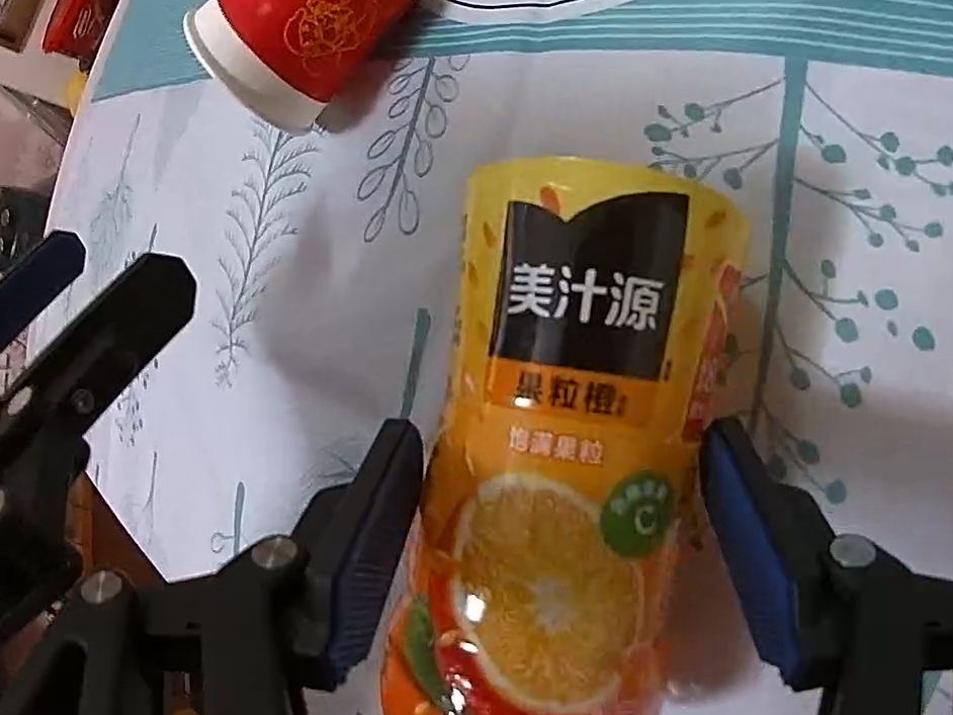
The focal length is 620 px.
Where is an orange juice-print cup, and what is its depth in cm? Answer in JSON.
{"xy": [600, 273], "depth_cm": 10.1}
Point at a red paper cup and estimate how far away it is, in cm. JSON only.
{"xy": [308, 9], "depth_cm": 18.4}
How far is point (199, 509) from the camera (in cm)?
23.9
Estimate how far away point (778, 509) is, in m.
0.087
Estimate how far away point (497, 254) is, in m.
0.108
